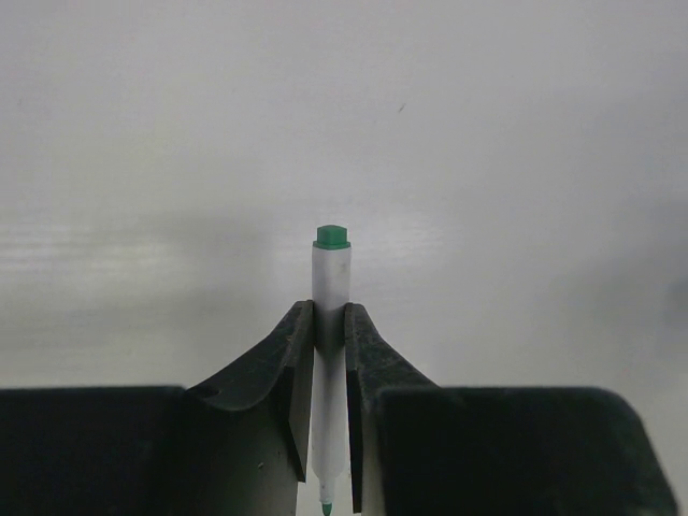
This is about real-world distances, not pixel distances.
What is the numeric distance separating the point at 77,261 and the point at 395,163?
0.163 m

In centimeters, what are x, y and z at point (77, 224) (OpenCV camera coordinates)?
(-12.1, -1.8, 18.7)

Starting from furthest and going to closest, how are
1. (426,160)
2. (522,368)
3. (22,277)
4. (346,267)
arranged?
(522,368) → (426,160) → (22,277) → (346,267)

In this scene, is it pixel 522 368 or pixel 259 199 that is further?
pixel 522 368

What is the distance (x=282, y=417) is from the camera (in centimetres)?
7.2

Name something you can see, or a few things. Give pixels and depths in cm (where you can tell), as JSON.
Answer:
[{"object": "green end plug", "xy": [332, 235], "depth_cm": 14.3}, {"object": "bare green nib", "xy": [326, 506]}]

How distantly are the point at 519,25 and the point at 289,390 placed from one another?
0.860ft

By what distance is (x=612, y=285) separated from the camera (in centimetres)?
28.3

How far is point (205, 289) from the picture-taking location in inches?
8.08

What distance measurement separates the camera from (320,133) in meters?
0.217

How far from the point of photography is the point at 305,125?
0.214 meters

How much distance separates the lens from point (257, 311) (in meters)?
0.214

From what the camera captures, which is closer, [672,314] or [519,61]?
[519,61]

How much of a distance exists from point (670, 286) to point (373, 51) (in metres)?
0.265

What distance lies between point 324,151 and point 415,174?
0.175 ft

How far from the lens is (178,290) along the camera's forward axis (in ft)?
0.662

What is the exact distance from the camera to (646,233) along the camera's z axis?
289mm

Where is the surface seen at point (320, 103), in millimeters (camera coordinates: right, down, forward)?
(-14, -82, 216)
